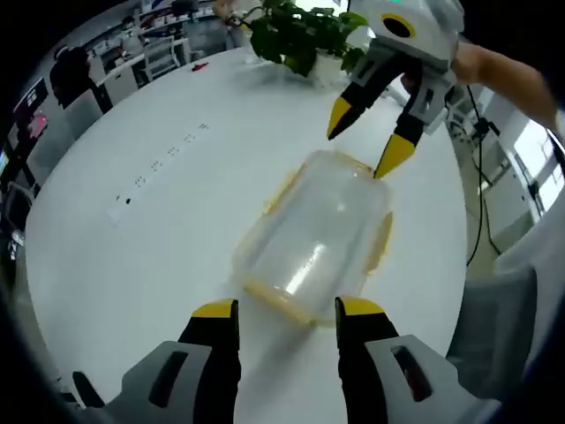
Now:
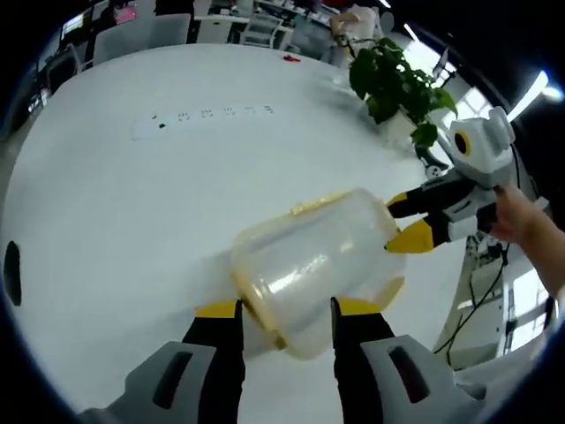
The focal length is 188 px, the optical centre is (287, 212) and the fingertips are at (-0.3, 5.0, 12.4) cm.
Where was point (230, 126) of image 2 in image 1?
[181, 164]
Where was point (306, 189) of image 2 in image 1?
[270, 177]
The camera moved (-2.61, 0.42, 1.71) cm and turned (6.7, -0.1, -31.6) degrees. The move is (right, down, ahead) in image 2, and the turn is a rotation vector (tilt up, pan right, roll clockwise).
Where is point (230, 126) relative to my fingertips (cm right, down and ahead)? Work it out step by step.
Same point in image 1: (181, 164)
Lens distortion: too large to triangulate
Depth ≈ 27.4 cm
Right of the camera ≈ -9.2 cm
Down from the camera ≈ -14.0 cm
From the fingertips = (right, down, depth) − fingertips = (-9.2, -14.0, 27.4) − (-0.3, 5.0, 12.4) = (-8.9, -19.0, 15.0) cm
Is that point where the fingertips would close? no
